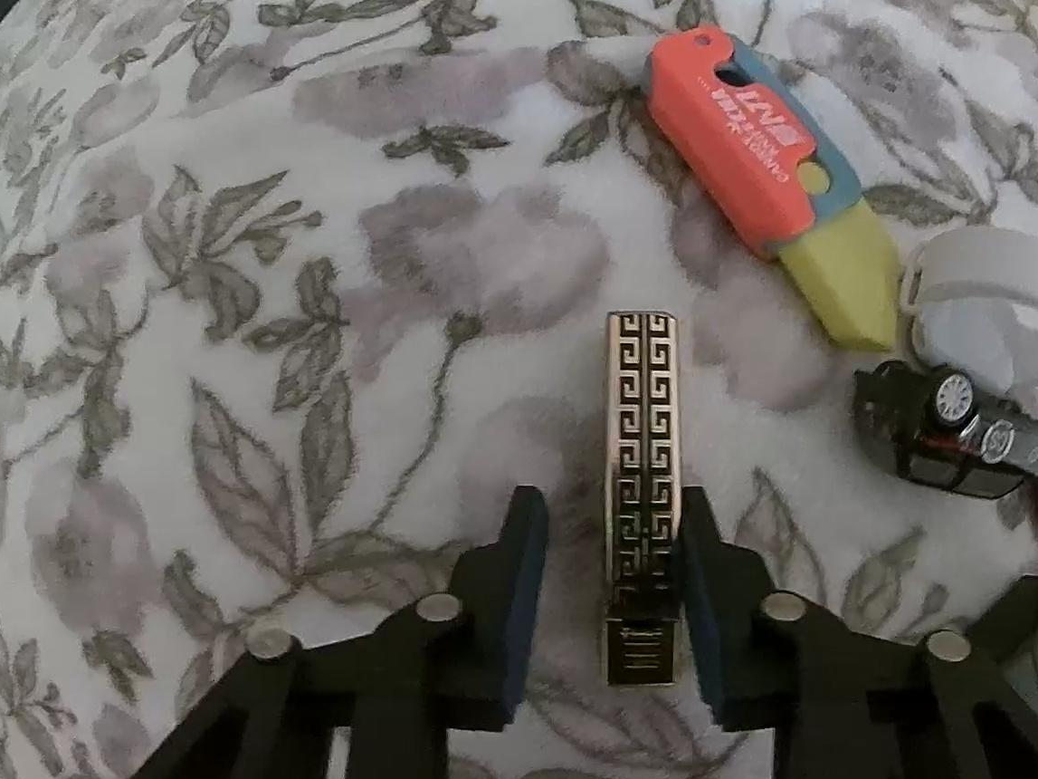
1. If this photo were rotated a quarter turn clockwise, would the black toy car end up above or below the gold patterned bar?
(A) below (B) above
(A)
2. After rotating this photo by 360 degrees, is the black toy car to the left or right of the gold patterned bar?
(A) right (B) left
(A)
